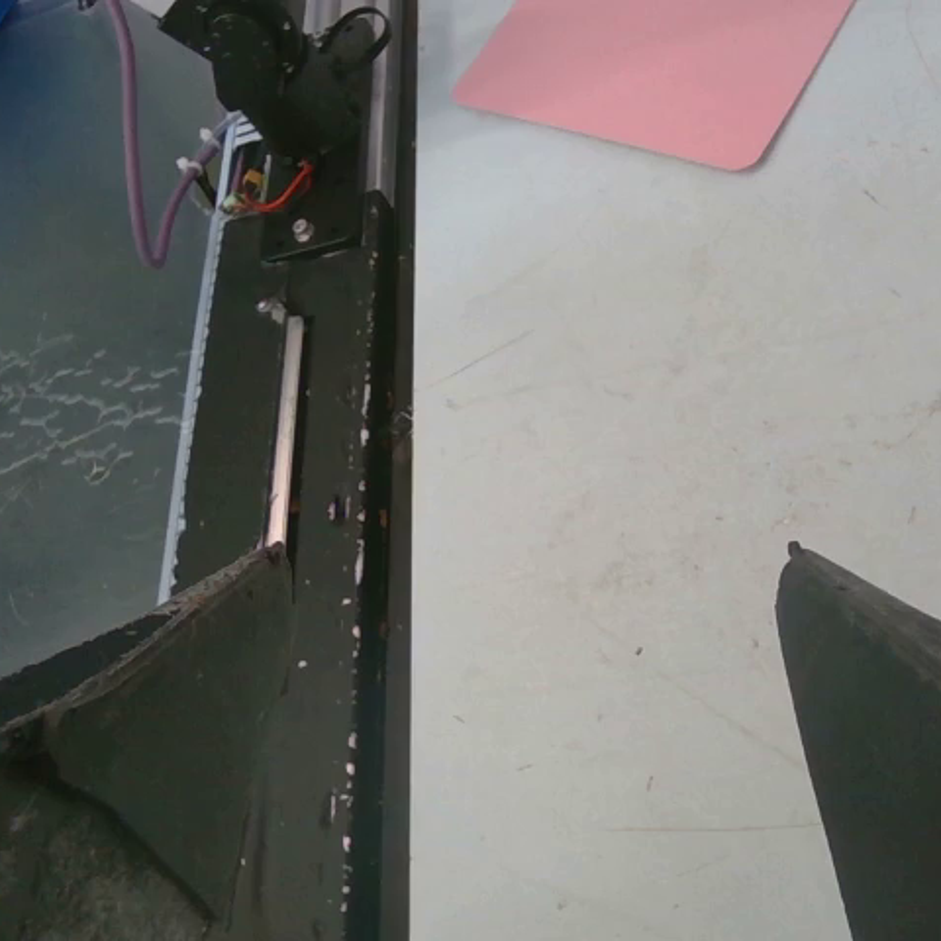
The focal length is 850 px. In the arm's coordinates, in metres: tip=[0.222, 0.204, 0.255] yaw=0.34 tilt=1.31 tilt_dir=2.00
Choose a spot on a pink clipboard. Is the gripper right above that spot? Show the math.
Pink clipboard: at (671, 77)
Where the gripper would land: (703, 726)
Gap right in the image ~ 0.009 m, ignoring height (the point only appears left of the landing spot because of the viewpoint)
Gap up in the image ~ 0.376 m
Image right, in the arm's axes = (cos(yaw), sin(yaw)) = (cos(0.34), sin(0.34)) = (0.943, 0.333)
Image up, in the arm's axes = (-sin(yaw), cos(yaw)) = (-0.333, 0.943)
Move = gap right * image right + gap up * image up = 0.009 * (0.943, 0.333) + 0.376 * (-0.333, 0.943) = (-0.117, 0.358) m
Goal = tip + move = (0.222, 0.204) + (-0.117, 0.358) = (0.105, 0.562) m
Distance to move = sqrt((-0.117)**2 + 0.358**2) = 0.377 m
Lined up (within 0.02 m)? 0.377 >= 0.02, so no
